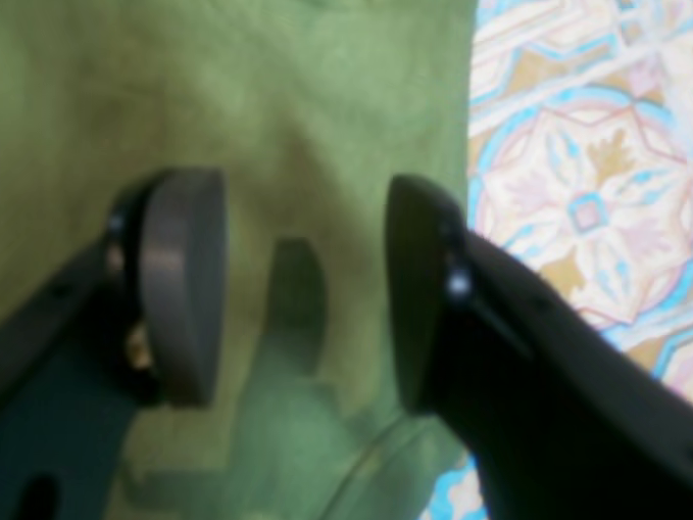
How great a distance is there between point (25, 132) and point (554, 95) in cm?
18.8

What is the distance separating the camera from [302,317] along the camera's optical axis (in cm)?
19.9

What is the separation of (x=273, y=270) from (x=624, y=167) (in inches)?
5.14

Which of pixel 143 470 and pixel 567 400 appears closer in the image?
pixel 567 400

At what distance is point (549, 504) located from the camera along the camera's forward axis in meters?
0.073

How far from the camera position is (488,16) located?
0.202 metres

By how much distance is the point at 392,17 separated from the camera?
0.646 ft

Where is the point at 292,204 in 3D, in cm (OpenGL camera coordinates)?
(-2.0, 2.0, -19.6)

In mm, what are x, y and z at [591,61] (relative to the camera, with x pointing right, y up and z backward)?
(86, 71, -206)

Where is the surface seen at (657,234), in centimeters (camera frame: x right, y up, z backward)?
(11.0, 0.9, -21.1)

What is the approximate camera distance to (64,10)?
7.20 inches

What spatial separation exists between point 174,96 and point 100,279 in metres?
0.123

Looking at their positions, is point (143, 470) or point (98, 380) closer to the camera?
point (98, 380)

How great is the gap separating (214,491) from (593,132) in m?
0.186

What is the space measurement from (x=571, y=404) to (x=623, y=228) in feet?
0.535

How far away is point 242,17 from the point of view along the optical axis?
18.9 cm

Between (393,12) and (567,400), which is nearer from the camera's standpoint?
(567,400)

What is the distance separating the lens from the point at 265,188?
19.5 centimetres

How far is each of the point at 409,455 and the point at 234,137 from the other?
128 millimetres

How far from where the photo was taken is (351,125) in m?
0.195

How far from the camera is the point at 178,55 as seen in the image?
18.8cm
